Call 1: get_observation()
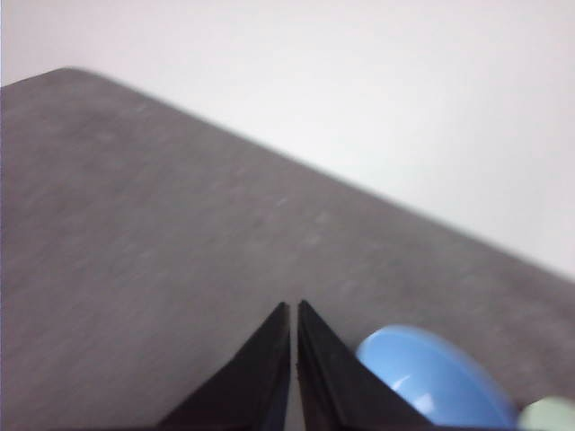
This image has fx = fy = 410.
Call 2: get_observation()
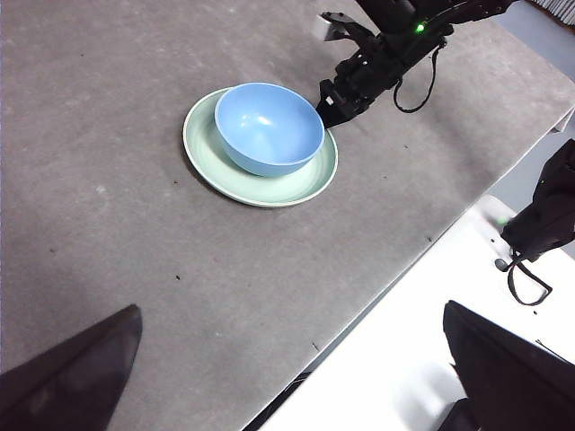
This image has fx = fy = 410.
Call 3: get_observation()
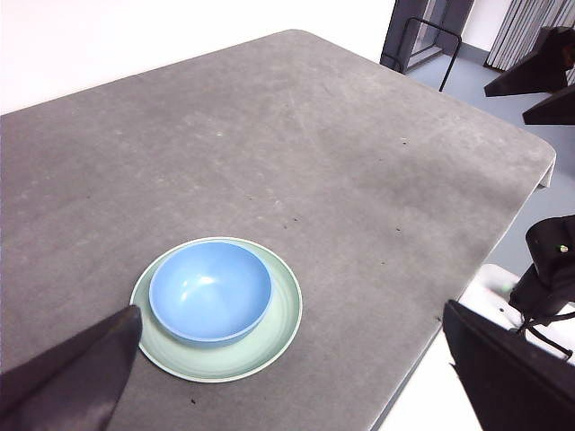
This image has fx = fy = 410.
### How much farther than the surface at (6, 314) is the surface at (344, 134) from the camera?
The front-to-back separation from the surface at (6, 314) back to the surface at (344, 134) is 0.371 m.

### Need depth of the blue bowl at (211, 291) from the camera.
The blue bowl at (211, 291) sits 0.518 m from the camera.

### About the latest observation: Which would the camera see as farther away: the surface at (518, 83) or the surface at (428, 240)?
Of the surface at (518, 83) and the surface at (428, 240), the camera is farther from the surface at (428, 240).

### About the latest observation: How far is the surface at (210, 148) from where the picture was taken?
Looking through the camera, the surface at (210, 148) is about 0.742 m away.

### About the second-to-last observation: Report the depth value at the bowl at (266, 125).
The bowl at (266, 125) appears at a camera distance of 0.555 m.

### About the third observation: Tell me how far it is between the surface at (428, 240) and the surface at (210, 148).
The actual distance between the surface at (428, 240) and the surface at (210, 148) is close to 0.409 m.

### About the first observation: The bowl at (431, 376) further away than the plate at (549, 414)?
nope

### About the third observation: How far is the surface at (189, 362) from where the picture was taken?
As far as I can tell, the surface at (189, 362) is 0.453 m from the camera.

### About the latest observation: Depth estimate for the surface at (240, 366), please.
Relative to the camera, the surface at (240, 366) sits at a depth of 0.457 m.

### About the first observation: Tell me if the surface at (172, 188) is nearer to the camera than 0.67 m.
yep

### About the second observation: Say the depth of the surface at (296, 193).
The estimated depth of the surface at (296, 193) from the camera is 0.511 m.

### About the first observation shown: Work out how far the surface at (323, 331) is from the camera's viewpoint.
The picture puts the surface at (323, 331) at a depth of 0.102 m.

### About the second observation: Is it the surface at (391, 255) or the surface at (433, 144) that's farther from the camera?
In terms of distance to the camera, between the surface at (391, 255) and the surface at (433, 144) the larger belongs to the surface at (433, 144).

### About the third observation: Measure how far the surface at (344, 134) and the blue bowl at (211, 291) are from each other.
Straight-line distance, the surface at (344, 134) to the blue bowl at (211, 291): 0.461 m.

